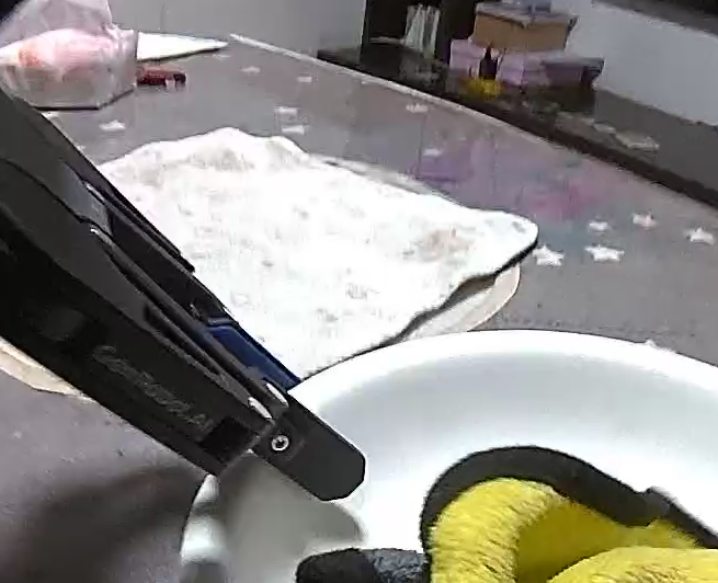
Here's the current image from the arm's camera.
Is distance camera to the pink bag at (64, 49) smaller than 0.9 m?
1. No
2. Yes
2
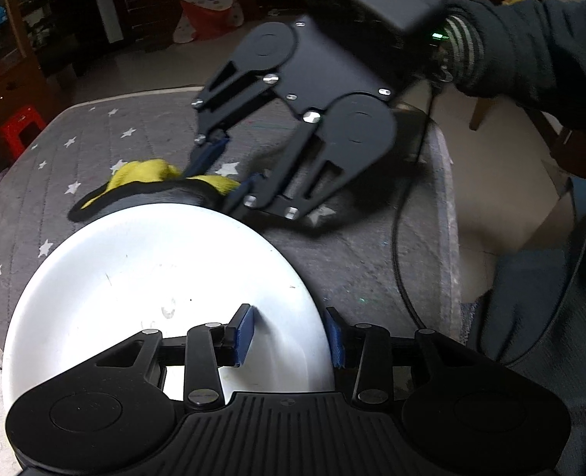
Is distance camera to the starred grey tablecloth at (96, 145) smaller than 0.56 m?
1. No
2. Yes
2
